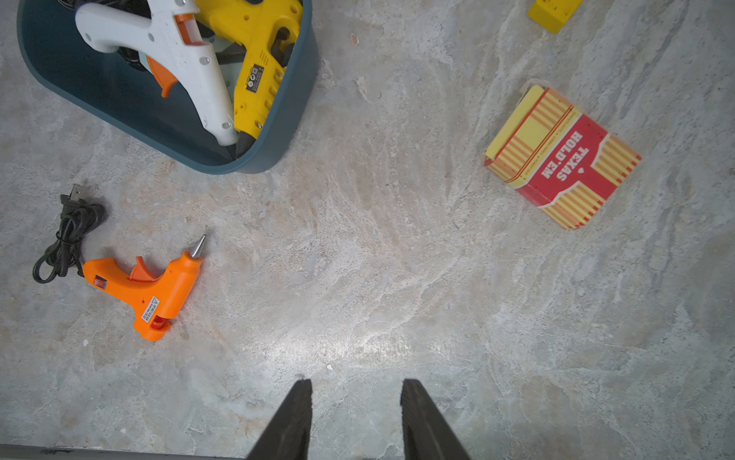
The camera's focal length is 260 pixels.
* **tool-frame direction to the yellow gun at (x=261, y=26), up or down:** up
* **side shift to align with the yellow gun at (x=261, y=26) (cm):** left 7.7
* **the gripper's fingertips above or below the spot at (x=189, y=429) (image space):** above
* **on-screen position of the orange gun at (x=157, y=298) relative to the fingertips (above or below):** above
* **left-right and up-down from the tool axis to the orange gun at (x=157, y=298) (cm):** left 21.3, down 8.2
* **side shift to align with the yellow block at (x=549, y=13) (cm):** right 15.5
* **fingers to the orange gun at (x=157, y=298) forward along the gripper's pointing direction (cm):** 15.6
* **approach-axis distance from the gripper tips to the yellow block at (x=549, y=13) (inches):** 8.0
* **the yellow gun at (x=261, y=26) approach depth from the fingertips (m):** 0.188
